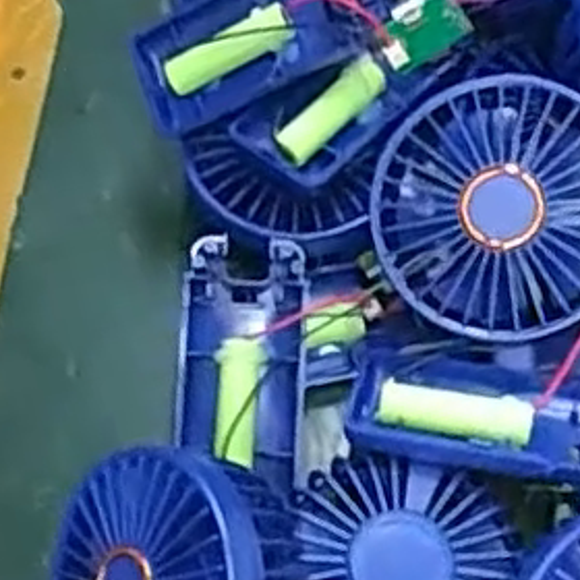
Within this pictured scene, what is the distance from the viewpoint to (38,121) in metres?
0.533

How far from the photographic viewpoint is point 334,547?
0.387 meters

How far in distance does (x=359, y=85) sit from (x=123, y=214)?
0.115m

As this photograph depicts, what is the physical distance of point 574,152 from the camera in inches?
16.18

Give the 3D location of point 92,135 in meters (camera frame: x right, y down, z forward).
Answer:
(-0.086, -0.067, 0.524)

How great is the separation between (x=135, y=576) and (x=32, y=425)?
11.4 cm

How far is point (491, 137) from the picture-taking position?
42.8cm

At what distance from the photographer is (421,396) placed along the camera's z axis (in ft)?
1.330

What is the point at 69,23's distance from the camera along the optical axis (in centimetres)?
55.1

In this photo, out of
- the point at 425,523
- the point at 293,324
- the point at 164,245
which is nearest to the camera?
the point at 425,523

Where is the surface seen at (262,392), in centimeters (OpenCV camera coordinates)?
(-1.0, 3.7, 43.4)

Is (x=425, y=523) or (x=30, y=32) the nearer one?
(x=425, y=523)

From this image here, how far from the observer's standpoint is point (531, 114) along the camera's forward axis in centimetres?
41.7

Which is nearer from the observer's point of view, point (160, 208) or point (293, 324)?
point (293, 324)

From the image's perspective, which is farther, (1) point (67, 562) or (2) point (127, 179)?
(2) point (127, 179)

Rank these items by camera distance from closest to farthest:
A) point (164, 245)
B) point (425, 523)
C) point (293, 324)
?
1. point (425, 523)
2. point (293, 324)
3. point (164, 245)

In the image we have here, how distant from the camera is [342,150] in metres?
0.440

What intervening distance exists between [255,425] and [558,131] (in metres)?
0.145

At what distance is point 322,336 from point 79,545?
122 mm

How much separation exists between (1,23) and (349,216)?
8.09 inches

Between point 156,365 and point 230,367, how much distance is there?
4.2cm

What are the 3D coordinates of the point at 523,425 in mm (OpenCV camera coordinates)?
(75, 44, 397)

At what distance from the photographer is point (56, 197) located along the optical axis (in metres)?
0.506
